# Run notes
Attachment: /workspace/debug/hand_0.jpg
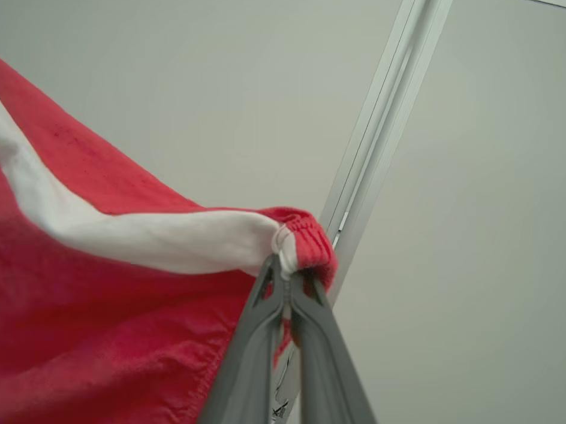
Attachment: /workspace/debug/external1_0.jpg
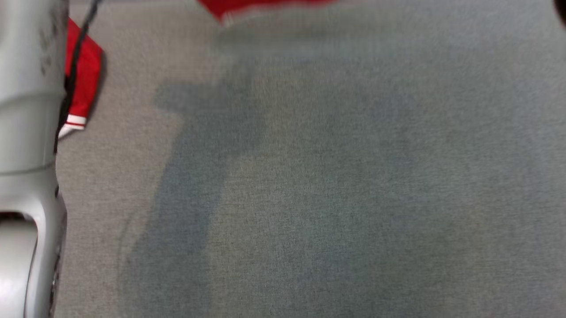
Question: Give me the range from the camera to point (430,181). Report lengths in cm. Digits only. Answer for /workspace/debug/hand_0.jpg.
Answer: 41.7

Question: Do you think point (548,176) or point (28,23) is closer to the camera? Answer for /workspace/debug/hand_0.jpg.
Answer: point (548,176)

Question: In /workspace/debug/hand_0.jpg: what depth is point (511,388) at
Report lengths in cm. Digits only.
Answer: 39.5

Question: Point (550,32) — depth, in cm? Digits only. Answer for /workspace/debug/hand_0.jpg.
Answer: 36.6

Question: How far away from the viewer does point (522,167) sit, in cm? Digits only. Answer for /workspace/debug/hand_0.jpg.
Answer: 38.1

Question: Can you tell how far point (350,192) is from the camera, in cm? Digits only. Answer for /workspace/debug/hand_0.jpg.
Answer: 43.4

